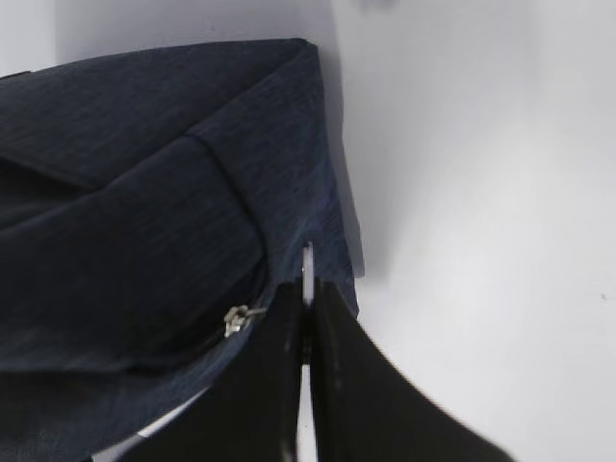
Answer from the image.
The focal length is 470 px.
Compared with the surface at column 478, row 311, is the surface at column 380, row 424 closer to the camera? Yes
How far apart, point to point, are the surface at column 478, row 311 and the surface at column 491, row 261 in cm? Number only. 2.9
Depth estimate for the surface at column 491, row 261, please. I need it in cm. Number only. 20.8
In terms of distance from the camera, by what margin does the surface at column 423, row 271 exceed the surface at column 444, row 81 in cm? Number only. 4.6
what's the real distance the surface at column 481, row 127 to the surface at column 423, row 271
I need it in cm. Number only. 7.9
